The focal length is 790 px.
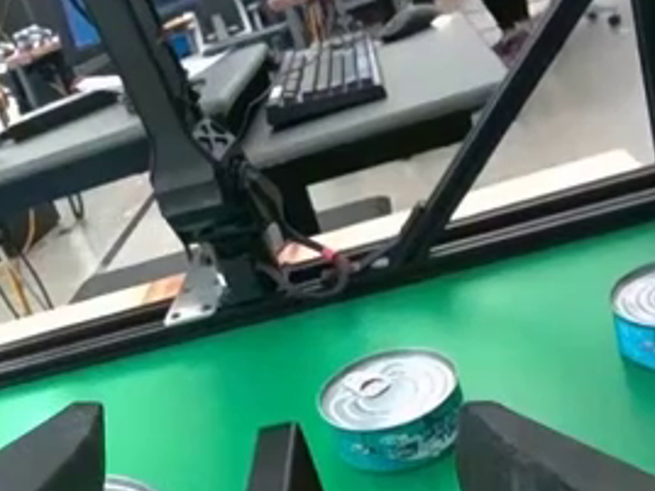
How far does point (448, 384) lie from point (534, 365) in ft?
0.258

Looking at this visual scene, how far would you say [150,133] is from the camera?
0.629 metres

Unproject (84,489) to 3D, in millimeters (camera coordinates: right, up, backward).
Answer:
(-28, -29, -88)

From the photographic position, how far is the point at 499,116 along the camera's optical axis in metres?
0.630

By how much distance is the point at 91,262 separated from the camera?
3.807m

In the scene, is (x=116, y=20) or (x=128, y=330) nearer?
(x=116, y=20)

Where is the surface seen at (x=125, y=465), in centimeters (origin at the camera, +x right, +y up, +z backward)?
(-14.3, -15.6, -53.9)

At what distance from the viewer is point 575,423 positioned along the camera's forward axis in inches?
17.84

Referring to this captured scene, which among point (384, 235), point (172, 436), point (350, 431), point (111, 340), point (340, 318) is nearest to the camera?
point (350, 431)

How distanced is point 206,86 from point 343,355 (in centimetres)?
57.0

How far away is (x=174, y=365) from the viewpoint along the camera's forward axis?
662 millimetres

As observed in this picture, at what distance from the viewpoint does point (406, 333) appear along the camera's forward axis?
0.598m

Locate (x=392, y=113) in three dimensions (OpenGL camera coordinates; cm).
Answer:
(7.3, 15.6, -97.7)

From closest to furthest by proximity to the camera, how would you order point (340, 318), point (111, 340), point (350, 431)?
1. point (350, 431)
2. point (340, 318)
3. point (111, 340)

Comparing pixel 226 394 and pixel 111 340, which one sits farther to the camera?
pixel 111 340

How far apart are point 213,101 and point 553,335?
57.7cm

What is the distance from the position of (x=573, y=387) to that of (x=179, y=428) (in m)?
0.268

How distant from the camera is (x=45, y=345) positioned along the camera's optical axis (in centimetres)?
77.3

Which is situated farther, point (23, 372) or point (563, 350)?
point (23, 372)

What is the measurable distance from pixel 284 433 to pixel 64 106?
3.688ft

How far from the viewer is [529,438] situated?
94mm

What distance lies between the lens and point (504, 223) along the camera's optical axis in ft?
2.283

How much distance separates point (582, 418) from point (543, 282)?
17.1 centimetres
